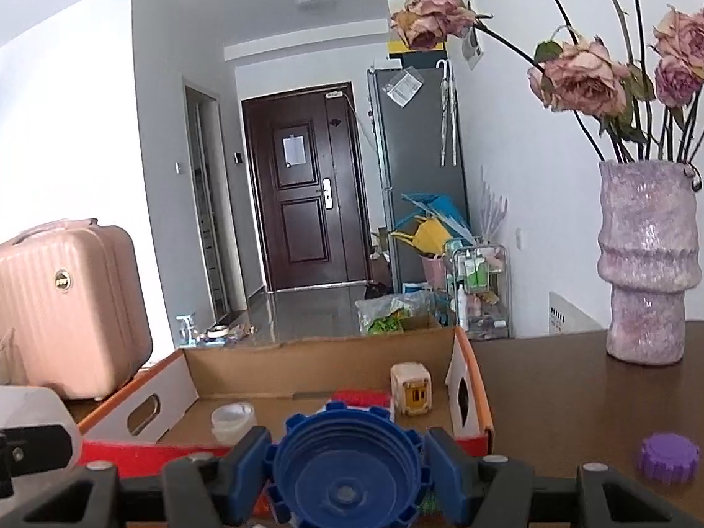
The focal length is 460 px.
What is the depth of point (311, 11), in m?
3.406
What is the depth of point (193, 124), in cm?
346.5
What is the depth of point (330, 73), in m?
4.242
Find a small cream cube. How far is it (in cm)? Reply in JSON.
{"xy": [412, 389], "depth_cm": 44.2}
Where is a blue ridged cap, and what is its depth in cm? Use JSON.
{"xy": [347, 464], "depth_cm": 13.5}
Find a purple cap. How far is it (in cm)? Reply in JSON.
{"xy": [668, 456], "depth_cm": 28.2}
